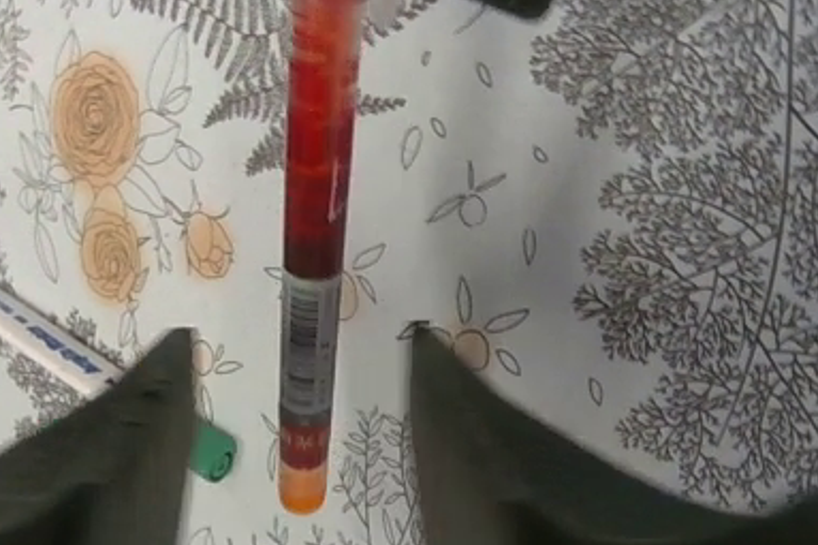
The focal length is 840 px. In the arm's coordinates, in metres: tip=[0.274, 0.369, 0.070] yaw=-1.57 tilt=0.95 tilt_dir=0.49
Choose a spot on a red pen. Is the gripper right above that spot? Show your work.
Red pen: at (315, 146)
Where the gripper would land: (302, 348)
Offset right in the picture ≈ 0.015 m
Offset up in the picture ≈ 0.035 m
Picture right, in the arm's axes = (cos(yaw), sin(yaw)) = (cos(-1.57), sin(-1.57)) = (0.001, -1.000)
Picture up, in the arm's axes = (-sin(yaw), cos(yaw)) = (1.000, 0.001)
Move = offset right * picture right + offset up * picture up = 0.015 * (0.001, -1.000) + 0.035 * (1.000, 0.001) = (0.035, -0.015) m
Target = tip + move = (0.274, 0.369) + (0.035, -0.015) = (0.309, 0.354) m
Distance to move = sqrt(0.035^2 + (-0.015)^2) = 0.038 m
Lined up (within 0.02 m)? 0.038 >= 0.02, so no
